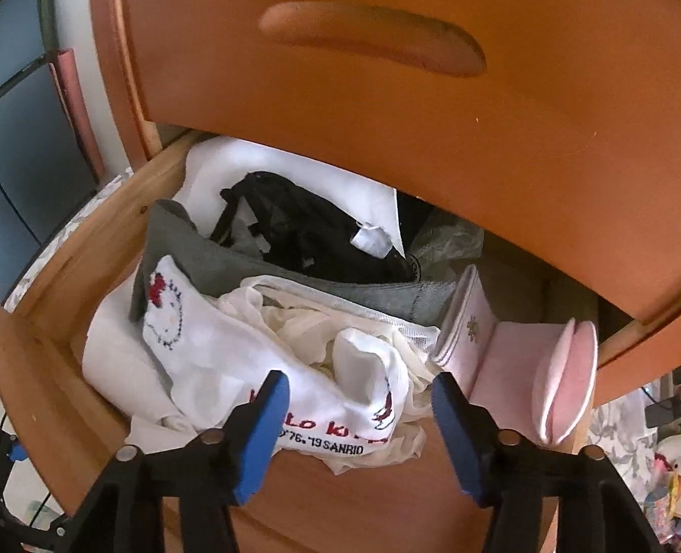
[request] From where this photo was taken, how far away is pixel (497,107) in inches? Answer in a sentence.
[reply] The z-distance from the camera to pixel (497,107) is 3.6 inches.
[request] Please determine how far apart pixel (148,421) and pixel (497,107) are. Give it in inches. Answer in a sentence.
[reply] The distance separating pixel (148,421) and pixel (497,107) is roughly 8.8 inches.
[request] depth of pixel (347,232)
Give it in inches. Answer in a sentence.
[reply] From the viewpoint of this photo, pixel (347,232) is 6.2 inches away.
